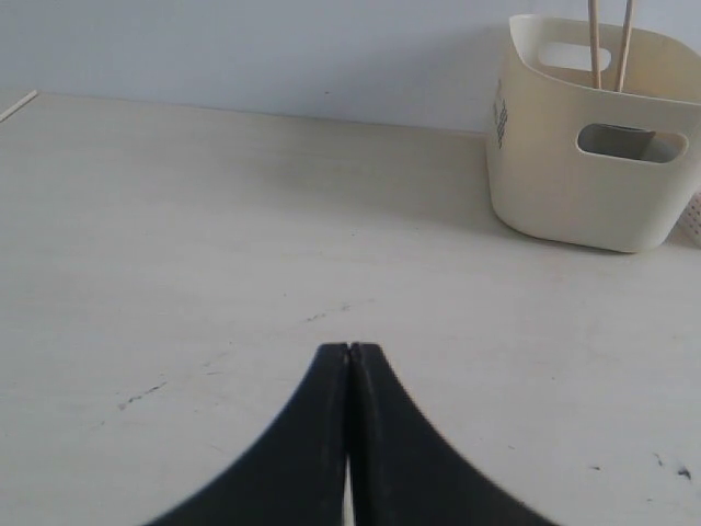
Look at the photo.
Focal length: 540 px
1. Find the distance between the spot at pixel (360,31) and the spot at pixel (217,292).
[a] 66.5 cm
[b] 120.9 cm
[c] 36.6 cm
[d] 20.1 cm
c
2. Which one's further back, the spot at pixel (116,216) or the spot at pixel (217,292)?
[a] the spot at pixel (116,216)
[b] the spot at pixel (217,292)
a
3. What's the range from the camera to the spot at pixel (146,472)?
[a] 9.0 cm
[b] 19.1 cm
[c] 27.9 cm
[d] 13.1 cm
c
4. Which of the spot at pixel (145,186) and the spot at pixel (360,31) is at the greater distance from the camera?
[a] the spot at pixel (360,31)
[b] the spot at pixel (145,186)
a
